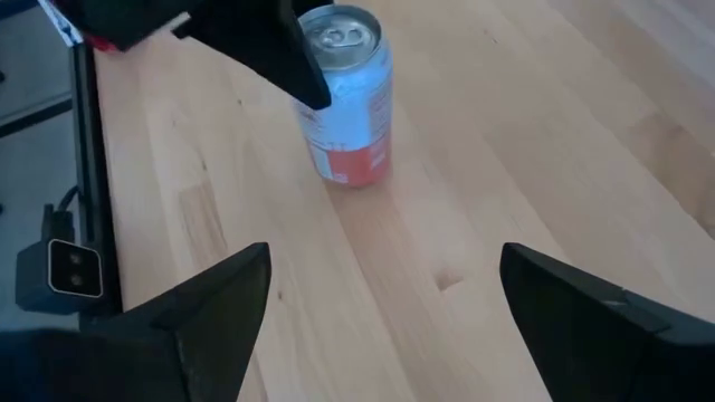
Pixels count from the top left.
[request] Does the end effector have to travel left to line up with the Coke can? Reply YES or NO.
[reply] YES.
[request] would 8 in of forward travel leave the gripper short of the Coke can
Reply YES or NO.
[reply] NO.
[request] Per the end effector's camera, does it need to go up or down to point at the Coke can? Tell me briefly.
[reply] It's up.
